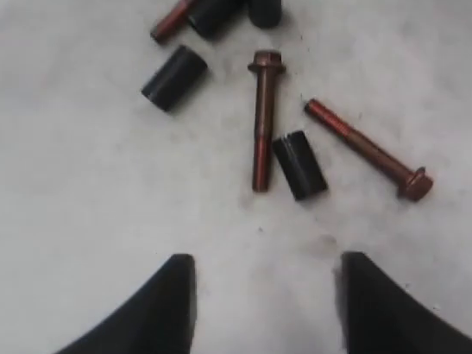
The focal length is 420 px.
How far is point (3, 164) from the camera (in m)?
0.223
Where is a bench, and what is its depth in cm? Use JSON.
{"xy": [77, 192], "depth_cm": 22.0}
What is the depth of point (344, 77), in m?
0.227
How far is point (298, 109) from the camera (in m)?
0.225
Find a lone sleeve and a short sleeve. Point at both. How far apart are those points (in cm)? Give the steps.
Lone sleeve: at (173, 78), depth ≈ 21.2 cm
Short sleeve: at (300, 163), depth ≈ 20.9 cm
Difference in the image plane ≈ 7.6 cm
Depth difference = 21.2 - 20.9 = 0.3 cm
Total distance = √(difference in the image plane² + depth difference²) = √(7.6² + 0.3²) = 7.6 cm
